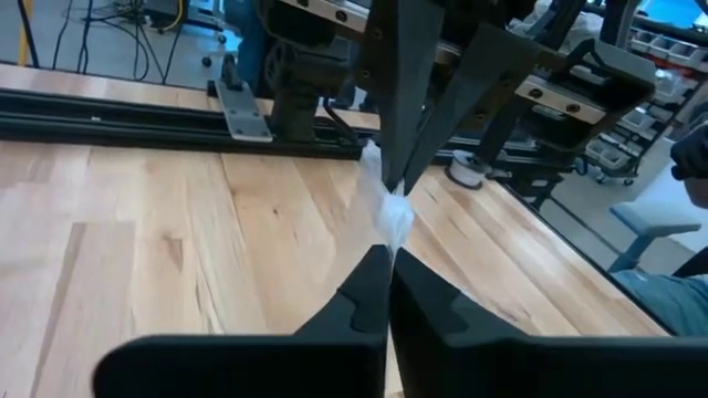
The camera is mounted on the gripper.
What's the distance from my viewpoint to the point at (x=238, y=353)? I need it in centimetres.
about 3.4 centimetres
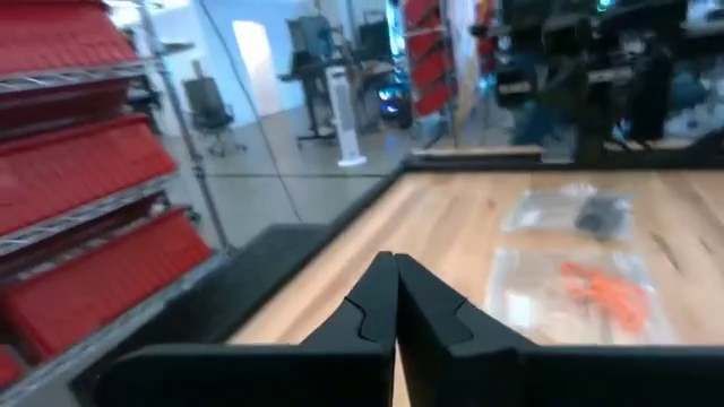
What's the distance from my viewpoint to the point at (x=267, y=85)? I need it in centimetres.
about 403.6 centimetres
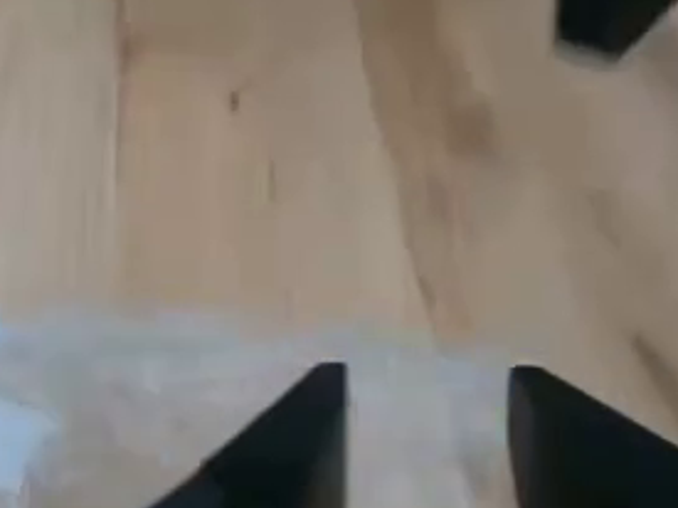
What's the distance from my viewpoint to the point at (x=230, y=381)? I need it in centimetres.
about 21.3 centimetres
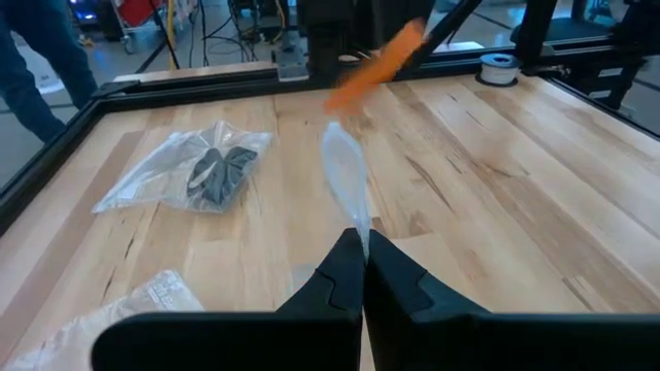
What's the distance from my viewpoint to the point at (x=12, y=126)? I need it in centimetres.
about 223.2 centimetres
